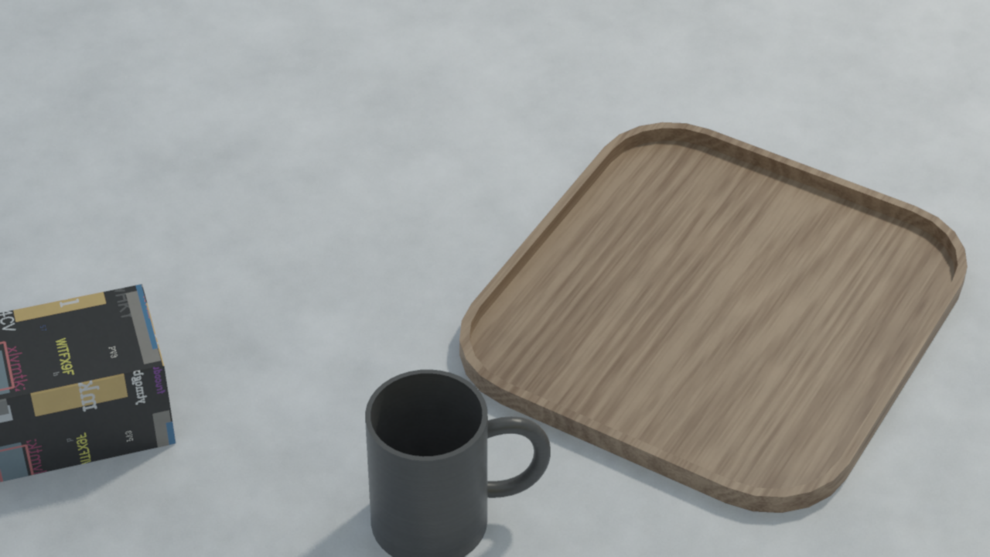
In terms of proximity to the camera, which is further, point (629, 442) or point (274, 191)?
point (274, 191)

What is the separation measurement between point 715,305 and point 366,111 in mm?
304

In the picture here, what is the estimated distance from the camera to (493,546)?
1.263m

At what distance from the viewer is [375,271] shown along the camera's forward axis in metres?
1.425

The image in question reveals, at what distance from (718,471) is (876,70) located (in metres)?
0.408

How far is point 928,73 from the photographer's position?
157.4 centimetres

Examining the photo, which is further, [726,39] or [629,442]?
[726,39]

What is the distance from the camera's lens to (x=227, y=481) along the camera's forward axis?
1297 mm

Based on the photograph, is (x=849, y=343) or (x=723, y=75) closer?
(x=849, y=343)

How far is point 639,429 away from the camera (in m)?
1.323

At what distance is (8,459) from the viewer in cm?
128.3

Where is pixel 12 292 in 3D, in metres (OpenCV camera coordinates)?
(-0.312, 0.009, 1.410)

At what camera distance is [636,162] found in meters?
1.498

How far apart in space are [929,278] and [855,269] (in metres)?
0.048

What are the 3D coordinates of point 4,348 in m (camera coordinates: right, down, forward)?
(-0.288, 0.041, 1.278)

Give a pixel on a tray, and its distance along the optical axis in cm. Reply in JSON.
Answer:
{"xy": [716, 315], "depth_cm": 139.3}

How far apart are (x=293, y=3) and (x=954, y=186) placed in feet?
1.660

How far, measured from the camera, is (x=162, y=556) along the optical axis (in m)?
1.256
